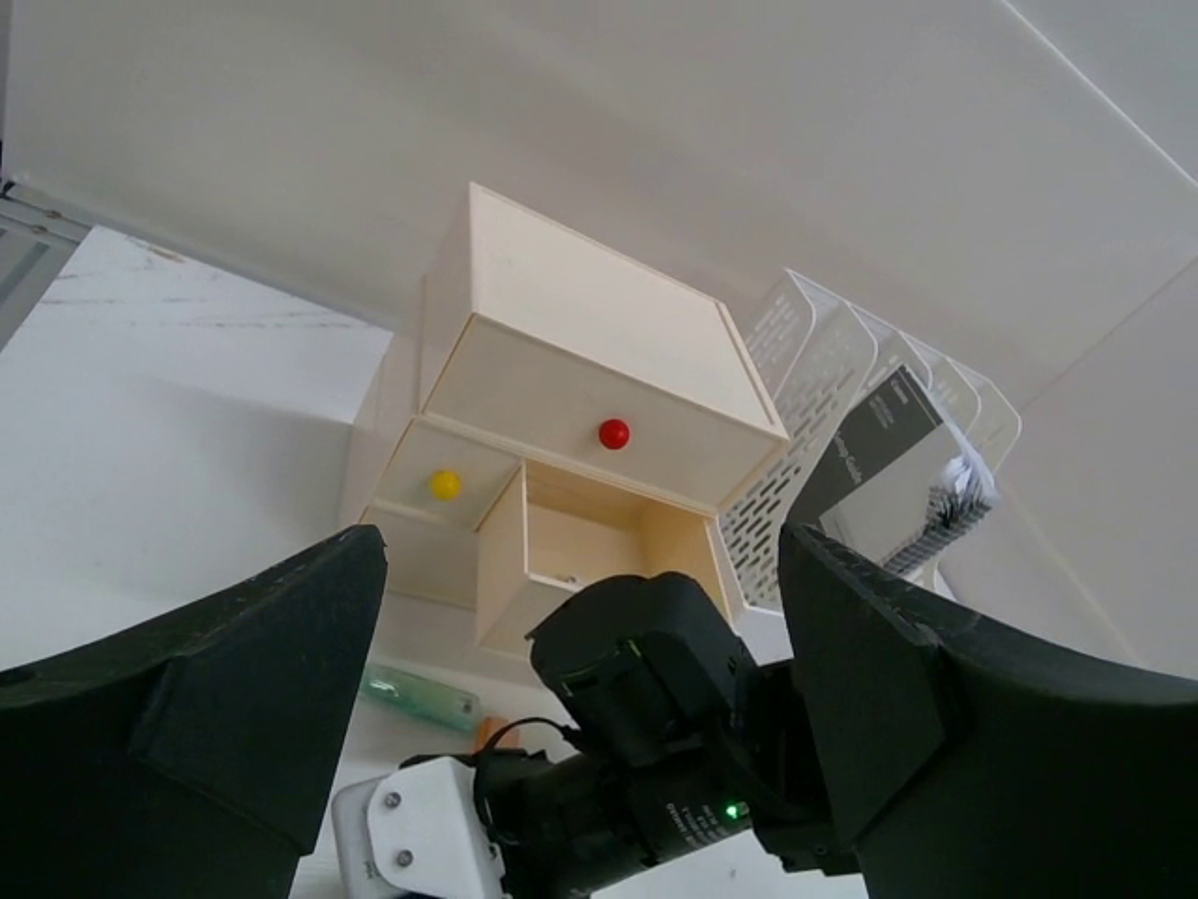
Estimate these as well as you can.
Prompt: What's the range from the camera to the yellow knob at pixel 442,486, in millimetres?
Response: 456 mm

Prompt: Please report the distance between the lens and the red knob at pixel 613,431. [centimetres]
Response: 44.7 cm

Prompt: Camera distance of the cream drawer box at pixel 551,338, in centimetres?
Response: 40.8 cm

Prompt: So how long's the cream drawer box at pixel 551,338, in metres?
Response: 0.256 m

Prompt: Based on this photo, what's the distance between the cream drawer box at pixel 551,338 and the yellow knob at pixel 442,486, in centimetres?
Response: 12.0 cm

